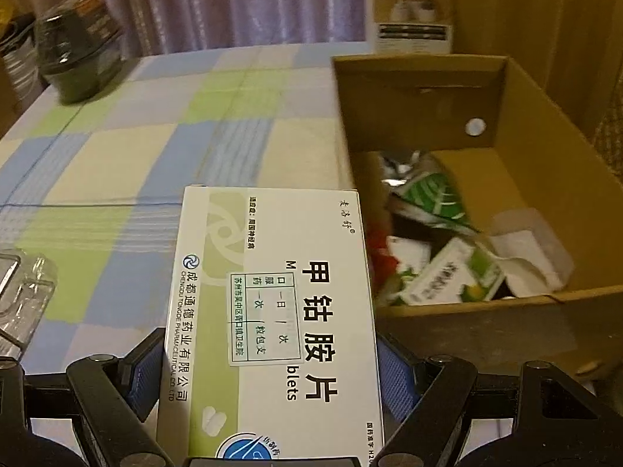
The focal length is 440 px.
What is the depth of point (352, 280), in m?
0.139
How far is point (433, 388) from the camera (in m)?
0.081
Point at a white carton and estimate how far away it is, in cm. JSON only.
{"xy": [411, 5], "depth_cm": 57.5}
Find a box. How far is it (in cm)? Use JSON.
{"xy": [579, 178], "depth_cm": 31.2}
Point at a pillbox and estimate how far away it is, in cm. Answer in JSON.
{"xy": [279, 314], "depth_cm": 13.2}
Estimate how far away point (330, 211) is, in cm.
15.5
